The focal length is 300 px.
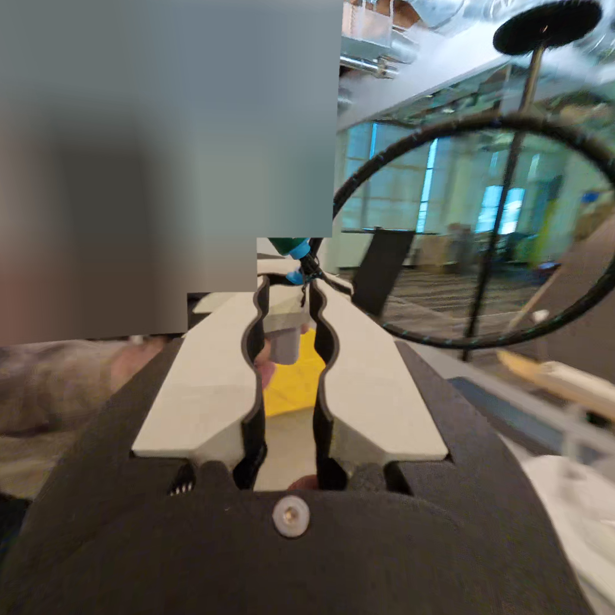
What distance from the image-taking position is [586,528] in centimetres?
35.6

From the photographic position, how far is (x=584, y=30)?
147.3 centimetres

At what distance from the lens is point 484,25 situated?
2829 millimetres

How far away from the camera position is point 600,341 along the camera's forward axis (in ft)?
1.166

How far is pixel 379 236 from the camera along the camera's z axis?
1.562 m

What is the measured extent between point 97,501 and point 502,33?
7.314ft

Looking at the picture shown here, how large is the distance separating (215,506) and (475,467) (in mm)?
51

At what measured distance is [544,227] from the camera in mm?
5246

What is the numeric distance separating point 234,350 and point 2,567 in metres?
0.392

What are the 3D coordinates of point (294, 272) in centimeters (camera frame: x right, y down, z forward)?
(-0.9, -2.1, 18.2)

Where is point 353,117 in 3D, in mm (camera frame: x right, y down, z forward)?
(661, -2881, 4652)

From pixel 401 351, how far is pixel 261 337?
0.156 ft

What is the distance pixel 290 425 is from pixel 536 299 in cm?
40.4

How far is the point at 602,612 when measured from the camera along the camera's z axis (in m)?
0.286

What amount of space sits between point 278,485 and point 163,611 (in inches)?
15.32

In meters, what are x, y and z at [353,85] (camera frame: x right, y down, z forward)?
(0.654, -3.281, 4.528)

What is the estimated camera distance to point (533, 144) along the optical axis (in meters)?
5.039

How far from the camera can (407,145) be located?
130mm
